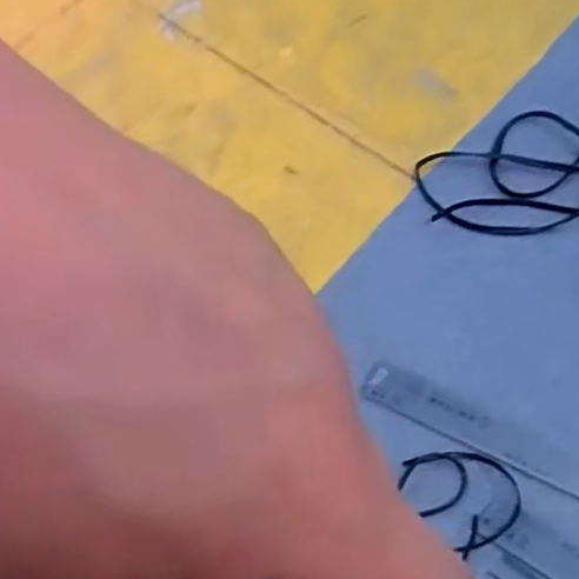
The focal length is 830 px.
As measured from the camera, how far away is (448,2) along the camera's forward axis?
1879mm

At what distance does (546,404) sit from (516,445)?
3.83 inches

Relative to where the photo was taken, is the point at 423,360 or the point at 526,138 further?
the point at 526,138

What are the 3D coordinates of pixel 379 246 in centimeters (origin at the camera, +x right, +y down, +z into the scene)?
(16.9, -7.9, 155.9)

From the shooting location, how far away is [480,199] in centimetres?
161.2

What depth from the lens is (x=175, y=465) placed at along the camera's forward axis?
4.15 inches

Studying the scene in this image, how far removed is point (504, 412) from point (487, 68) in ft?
2.48

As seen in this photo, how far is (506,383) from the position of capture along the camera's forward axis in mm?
1444

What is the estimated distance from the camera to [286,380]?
0.397 ft

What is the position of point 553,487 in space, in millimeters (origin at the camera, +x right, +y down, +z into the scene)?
(442, 331, 1342)

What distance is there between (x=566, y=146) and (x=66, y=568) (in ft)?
5.52

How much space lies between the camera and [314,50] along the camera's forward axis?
180.7 cm

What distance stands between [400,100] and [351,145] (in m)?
0.16

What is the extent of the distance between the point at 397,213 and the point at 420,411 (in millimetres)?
400

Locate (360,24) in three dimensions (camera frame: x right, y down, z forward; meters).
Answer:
(0.158, -0.579, 1.872)

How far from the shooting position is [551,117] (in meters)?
1.69

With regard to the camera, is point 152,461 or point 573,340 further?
point 573,340

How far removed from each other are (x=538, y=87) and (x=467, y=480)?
85.1cm

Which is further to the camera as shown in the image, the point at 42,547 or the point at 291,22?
the point at 291,22

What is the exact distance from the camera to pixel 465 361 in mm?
1460

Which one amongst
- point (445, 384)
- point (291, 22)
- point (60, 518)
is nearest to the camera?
point (60, 518)

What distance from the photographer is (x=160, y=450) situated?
0.345 ft

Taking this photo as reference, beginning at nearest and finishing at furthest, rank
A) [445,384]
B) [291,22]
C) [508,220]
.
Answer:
1. [445,384]
2. [508,220]
3. [291,22]
